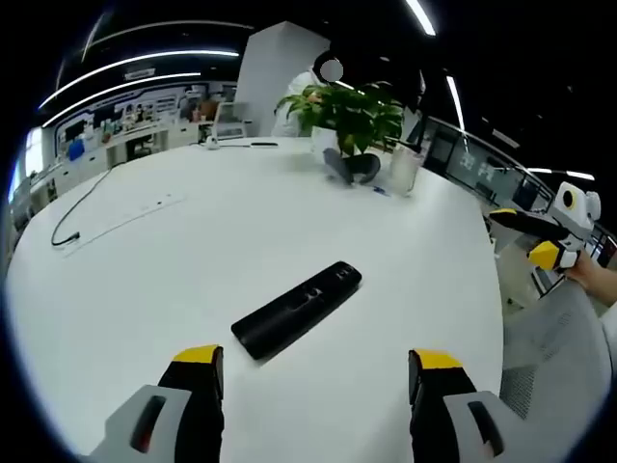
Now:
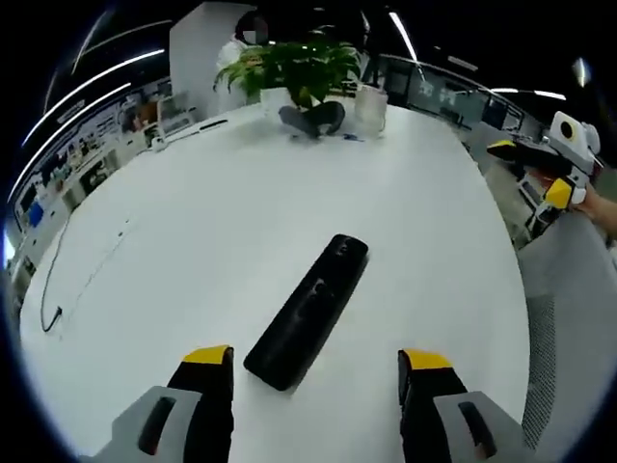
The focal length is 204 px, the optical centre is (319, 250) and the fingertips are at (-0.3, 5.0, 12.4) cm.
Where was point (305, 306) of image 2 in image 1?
[297, 303]
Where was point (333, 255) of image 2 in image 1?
[332, 274]
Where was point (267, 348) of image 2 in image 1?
[256, 322]
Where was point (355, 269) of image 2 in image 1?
[346, 290]
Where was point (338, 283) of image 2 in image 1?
[330, 295]
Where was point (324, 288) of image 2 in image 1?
[317, 295]
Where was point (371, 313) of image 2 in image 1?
[350, 327]
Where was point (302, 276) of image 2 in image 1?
[301, 281]
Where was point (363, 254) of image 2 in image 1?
[357, 282]
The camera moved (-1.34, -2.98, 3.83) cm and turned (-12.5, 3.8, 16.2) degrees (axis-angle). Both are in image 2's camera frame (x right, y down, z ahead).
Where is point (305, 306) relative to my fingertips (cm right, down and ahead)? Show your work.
Same point in image 1: (297, 303)
Lens distortion: small
With the camera's turn undone = (297, 303) rotated by (12.5, -3.8, -16.2) degrees = (293, 264)
Parallax in y = 264 - 306 = -42 px
Pixels from centre = 264 - 250 = 14 px
Depth = (focal length × move down - pixels from centre × move ahead) / parallax = (204 × (-2.98) - 14 × 3.83) / (-42) = (-607.92 - 53.62) / (-42) = -661.54 / (-42) = 15.8 cm
Right of the camera ≈ -1.1 cm
Down from the camera ≈ 4.5 cm
From the fingertips = (right, down, depth) - fingertips = (-1.1, 4.5, 15.8) - (-0.3, 5.0, 12.4) = (-0.8, -0.5, 3.4) cm
Between the fingers? no
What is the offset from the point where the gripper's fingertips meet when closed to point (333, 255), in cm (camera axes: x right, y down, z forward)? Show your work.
Same point in image 1: (332, 274)
Lens distortion: small
With the camera's turn undone = (332, 274) rotated by (12.5, -3.8, -16.2) degrees = (318, 227)
Parallax in y = 227 - 255 = -28 px
Pixels from centre = 227 - 250 = -23 px
Depth = (focal length × move down - pixels from centre × move ahead) / parallax = (204 × (-2.98) - (-23) × 3.83) / (-28) = (-607.92 - (-88.09)) / (-28) = -519.83 / (-28) = 18.6 cm
Right of the camera = (x - centre x) × depth / focal length = (333 - 319) × 18.6 / 204 = 1.3 cm
Down from the camera = (y - centre y) × depth / focal length = (255 - 250) × 18.6 / 204 = 0.5 cm
From the fingertips = (right, down, depth) - fingertips = (1.3, 0.5, 18.6) - (-0.3, 5.0, 12.4) = (1.6, -4.5, 6.2) cm
Between the fingers? no
